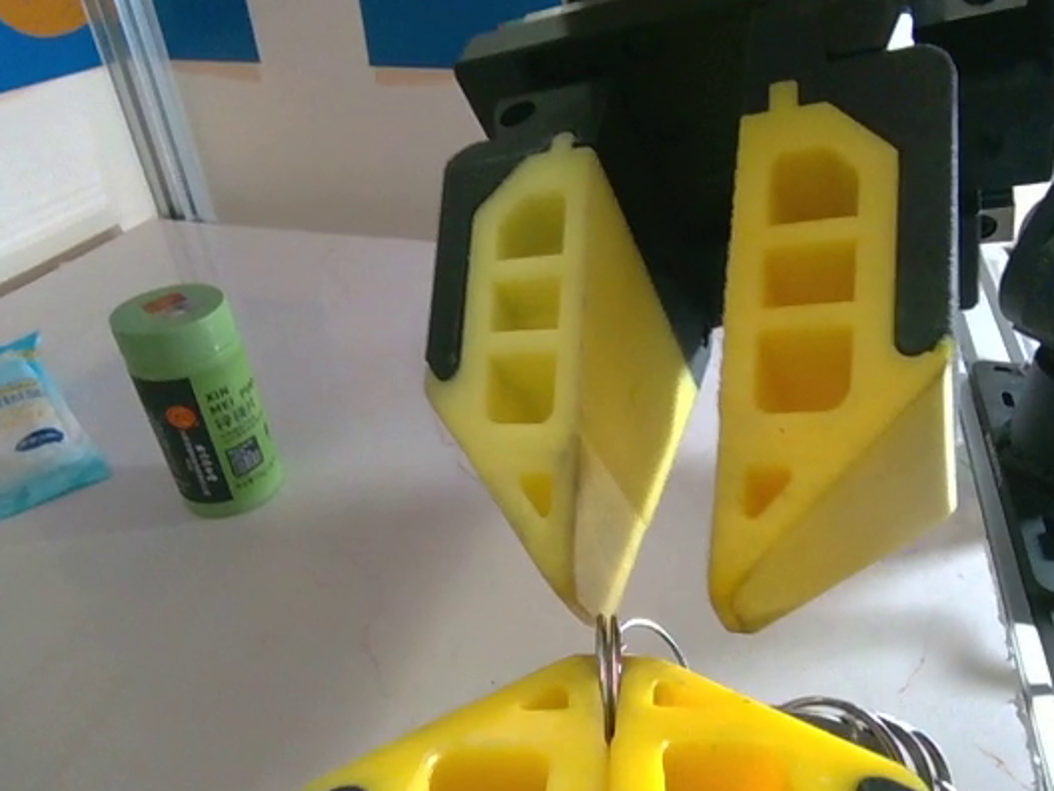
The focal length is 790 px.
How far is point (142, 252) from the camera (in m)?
0.680
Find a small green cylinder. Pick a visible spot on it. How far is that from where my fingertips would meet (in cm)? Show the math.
Where the fingertips would meet: pixel (613, 700), depth ≈ 9.4 cm
Small green cylinder: pixel (196, 400), depth ≈ 35.5 cm
Forward = object depth − fingertip depth = 35.5 − 9.4 = 26.1 cm
Right of the fingertips ≈ -18.5 cm
Down from the fingertips ≈ -3.8 cm
Distance = √(forward² + right² + down²) = √(26.1² + (-18.5)² + (-3.8)²) = 32.2 cm
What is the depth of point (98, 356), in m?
0.528
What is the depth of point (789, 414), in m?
0.089
